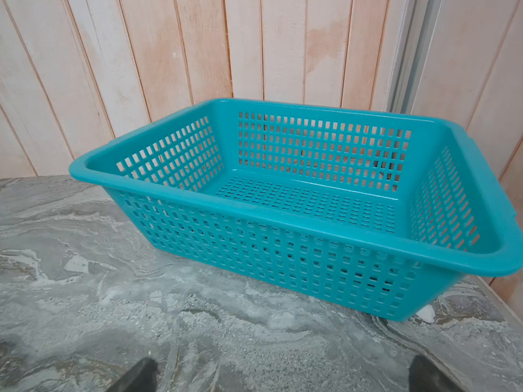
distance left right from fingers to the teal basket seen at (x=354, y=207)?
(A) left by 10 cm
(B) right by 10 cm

B

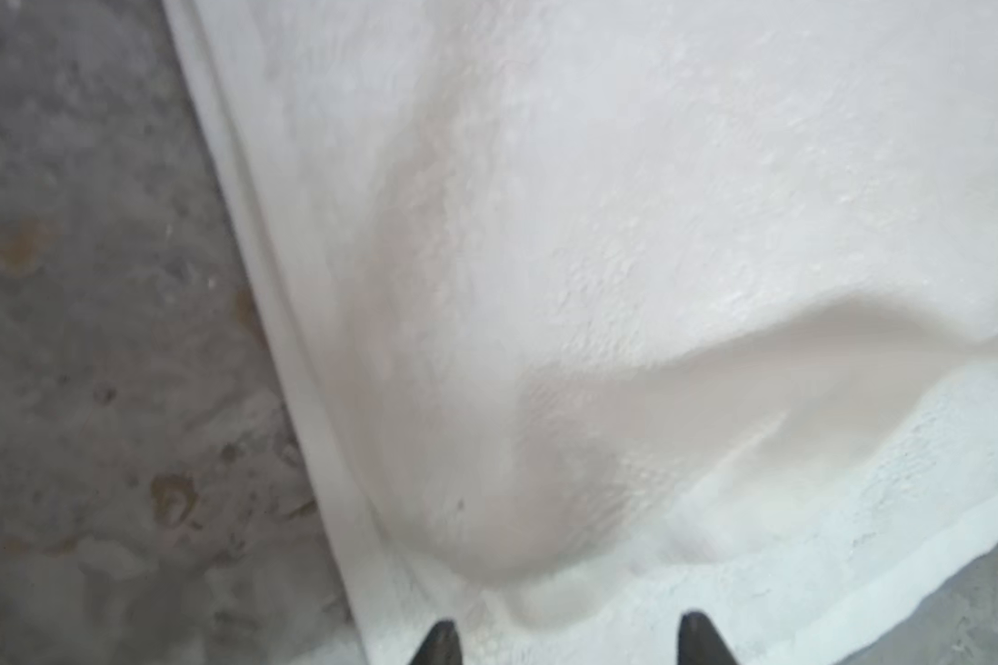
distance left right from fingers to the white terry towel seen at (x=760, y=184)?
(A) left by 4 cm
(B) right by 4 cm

B

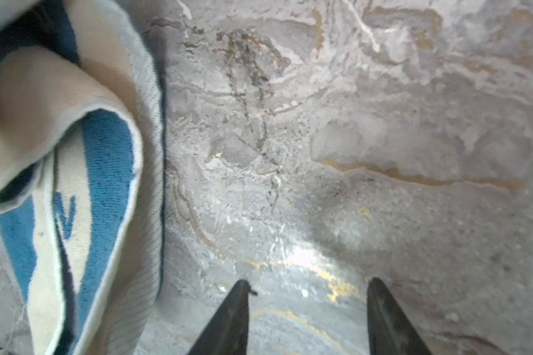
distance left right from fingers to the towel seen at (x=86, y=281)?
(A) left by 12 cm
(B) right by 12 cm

A

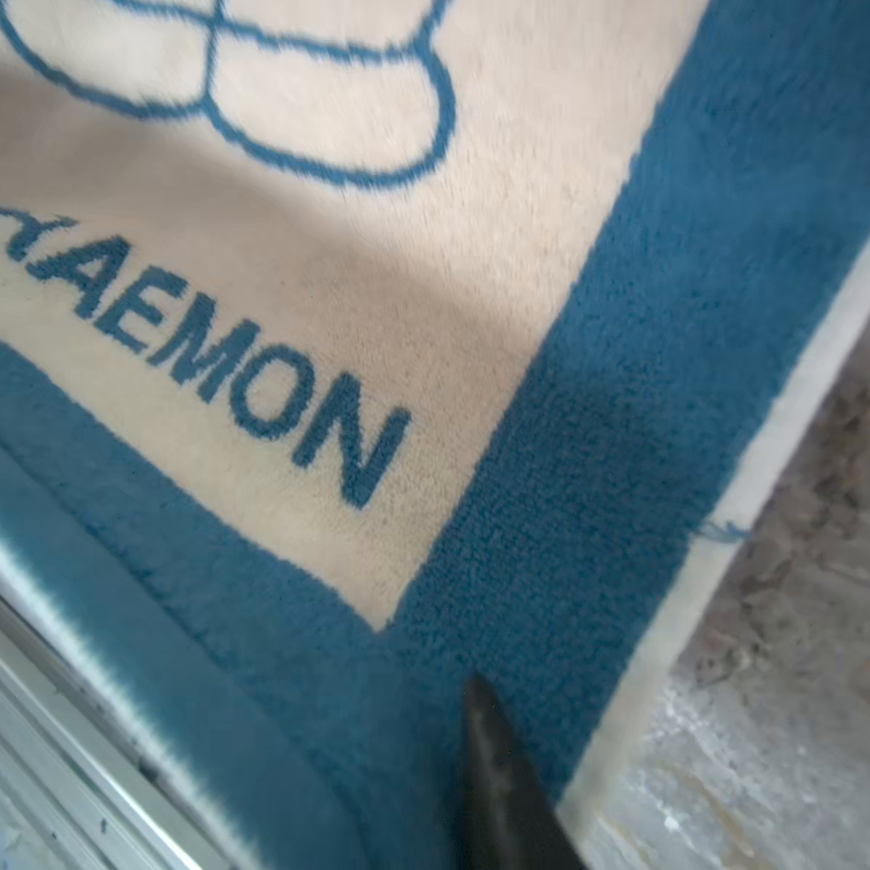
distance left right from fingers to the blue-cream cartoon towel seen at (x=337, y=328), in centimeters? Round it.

Left by 2 cm

